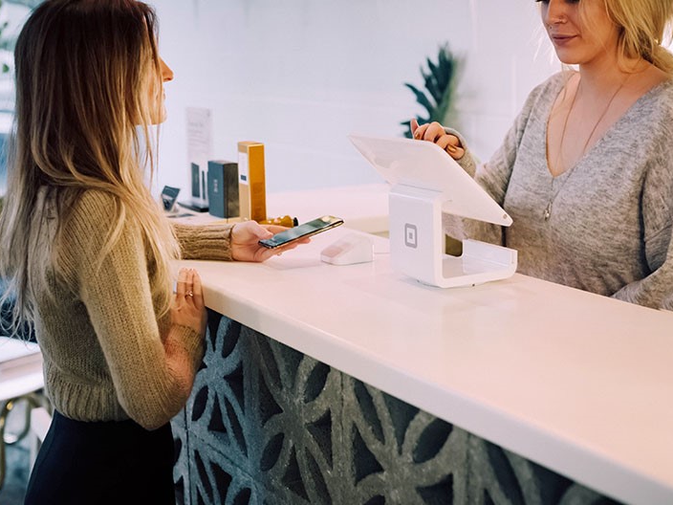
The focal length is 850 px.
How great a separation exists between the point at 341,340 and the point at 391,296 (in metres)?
0.30

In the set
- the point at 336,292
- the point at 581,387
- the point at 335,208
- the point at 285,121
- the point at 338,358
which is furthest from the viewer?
the point at 285,121

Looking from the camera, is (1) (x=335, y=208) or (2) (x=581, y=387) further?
(1) (x=335, y=208)

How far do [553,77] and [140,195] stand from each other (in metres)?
1.22

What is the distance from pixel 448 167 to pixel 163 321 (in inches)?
24.2

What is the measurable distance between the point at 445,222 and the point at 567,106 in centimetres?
42

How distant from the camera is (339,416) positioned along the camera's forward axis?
1.50 metres

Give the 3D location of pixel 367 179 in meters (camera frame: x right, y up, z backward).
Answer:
(0.17, 0.40, -4.65)

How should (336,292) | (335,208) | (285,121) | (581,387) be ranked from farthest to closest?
1. (285,121)
2. (335,208)
3. (336,292)
4. (581,387)

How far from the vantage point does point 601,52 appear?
1.96m

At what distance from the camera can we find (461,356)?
4.18 feet

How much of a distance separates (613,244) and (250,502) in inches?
39.1

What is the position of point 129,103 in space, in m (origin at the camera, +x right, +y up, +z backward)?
(-0.36, 0.26, -1.50)

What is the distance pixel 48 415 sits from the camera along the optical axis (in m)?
2.70

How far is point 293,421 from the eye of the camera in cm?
164

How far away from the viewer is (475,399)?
43.3 inches

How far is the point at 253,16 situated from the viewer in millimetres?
5560

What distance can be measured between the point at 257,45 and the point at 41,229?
14.3 ft

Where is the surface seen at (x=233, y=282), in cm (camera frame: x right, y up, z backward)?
(-21, -6, -176)

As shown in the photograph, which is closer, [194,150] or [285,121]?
[194,150]

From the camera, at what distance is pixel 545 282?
5.74ft

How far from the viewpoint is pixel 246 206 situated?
242cm

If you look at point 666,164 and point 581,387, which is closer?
point 581,387
